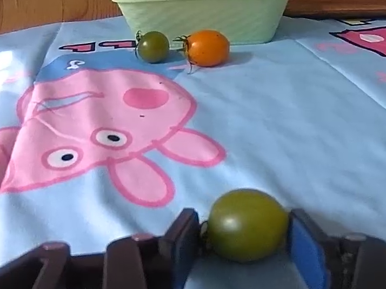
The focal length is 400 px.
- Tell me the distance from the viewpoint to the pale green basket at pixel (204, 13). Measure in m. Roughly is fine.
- roughly 0.34 meters
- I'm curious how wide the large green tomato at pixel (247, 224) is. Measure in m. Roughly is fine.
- roughly 0.03 meters
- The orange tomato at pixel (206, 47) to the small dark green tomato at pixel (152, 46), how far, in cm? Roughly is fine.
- roughly 5 centimeters
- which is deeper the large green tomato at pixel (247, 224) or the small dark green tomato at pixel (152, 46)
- the small dark green tomato
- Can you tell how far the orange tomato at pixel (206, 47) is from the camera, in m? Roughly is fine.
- roughly 0.31 meters
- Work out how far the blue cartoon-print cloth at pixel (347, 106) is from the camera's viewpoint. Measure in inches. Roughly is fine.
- roughly 10 inches
